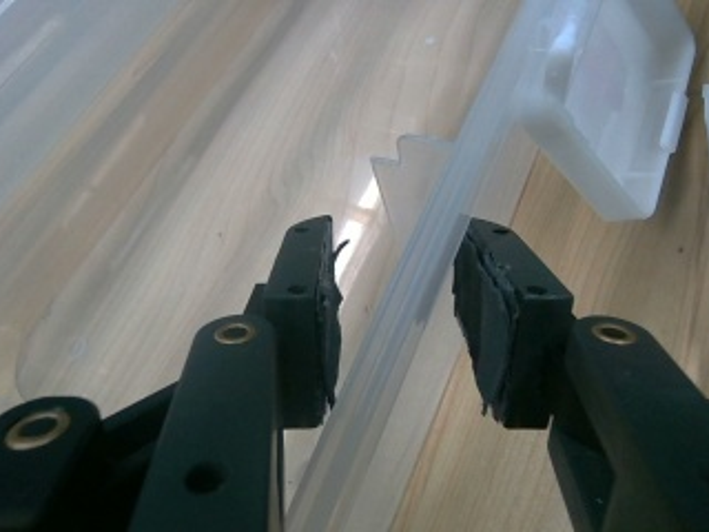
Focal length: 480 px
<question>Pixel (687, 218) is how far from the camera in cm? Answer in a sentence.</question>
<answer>Its depth is about 17.2 cm.</answer>
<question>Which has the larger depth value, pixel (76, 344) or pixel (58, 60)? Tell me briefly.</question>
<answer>Looks like pixel (58, 60).</answer>
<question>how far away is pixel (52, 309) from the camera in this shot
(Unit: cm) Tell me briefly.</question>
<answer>21.6 cm, roughly.</answer>
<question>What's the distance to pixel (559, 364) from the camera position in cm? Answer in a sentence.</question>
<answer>The camera is 7.6 cm from pixel (559, 364).</answer>
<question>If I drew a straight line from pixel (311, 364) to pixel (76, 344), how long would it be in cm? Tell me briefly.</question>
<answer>Approximately 16.7 cm.</answer>
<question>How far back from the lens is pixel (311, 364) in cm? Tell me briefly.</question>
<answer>Roughly 8.1 cm.</answer>
